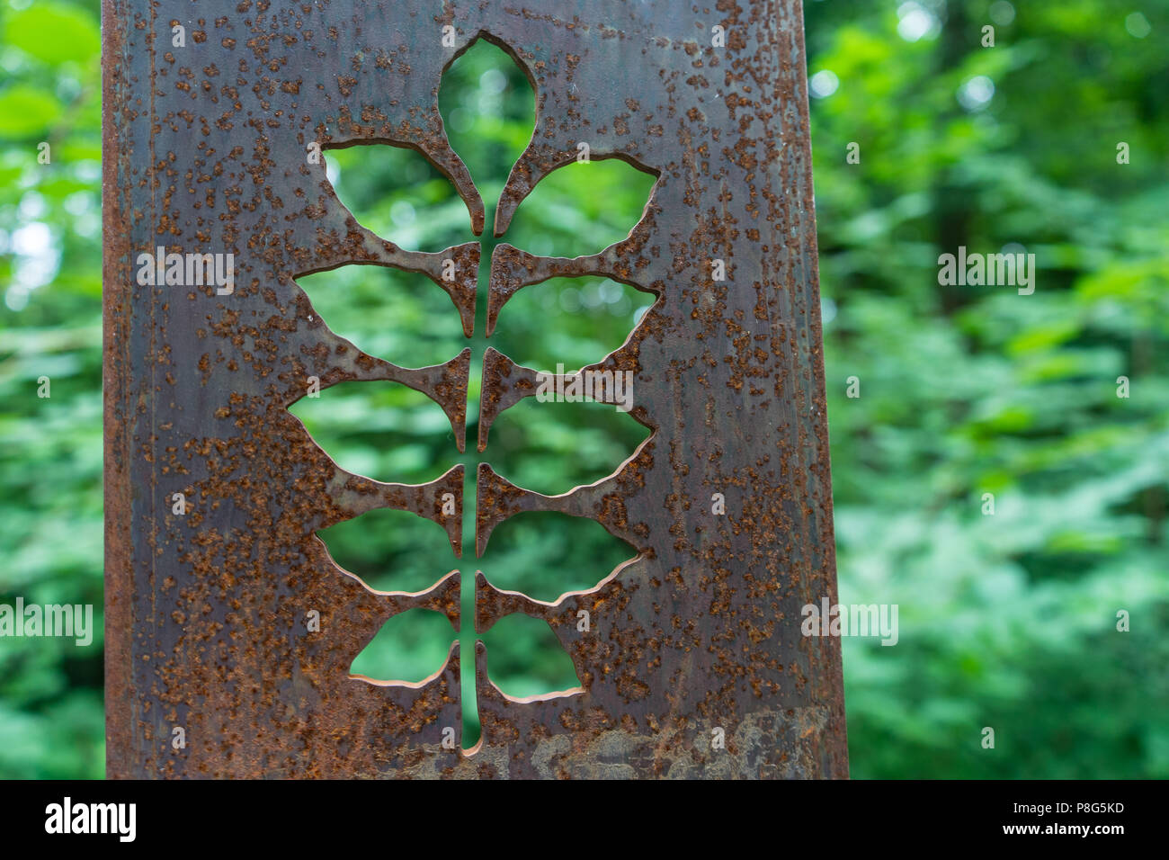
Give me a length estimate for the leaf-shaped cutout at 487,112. 53 mm
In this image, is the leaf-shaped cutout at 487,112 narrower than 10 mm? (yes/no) no
